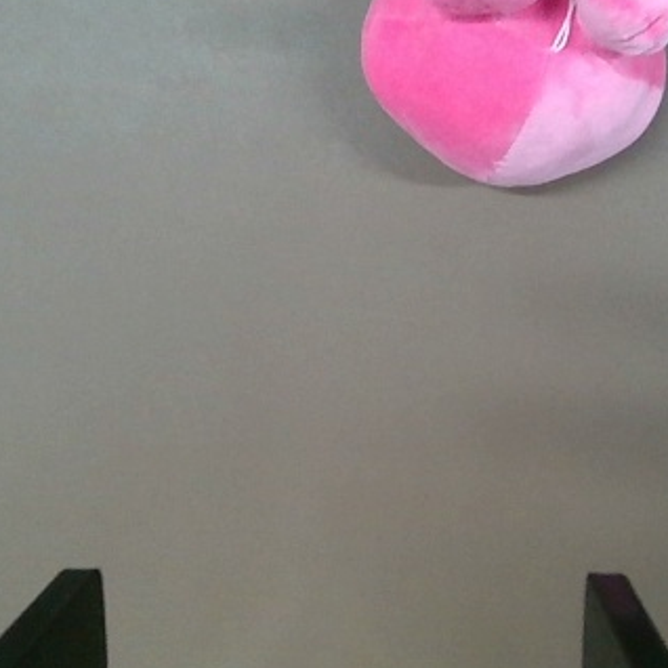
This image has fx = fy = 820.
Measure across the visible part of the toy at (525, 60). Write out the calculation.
Physical size: about 17.6 cm
Opposite edges: (363, 29), (662, 87)
Size in the image = sqrt((662 - 363)^2 + (87 - 29)^2) = 305 px
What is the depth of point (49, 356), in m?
0.62
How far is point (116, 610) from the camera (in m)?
0.66
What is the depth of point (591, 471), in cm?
60.8
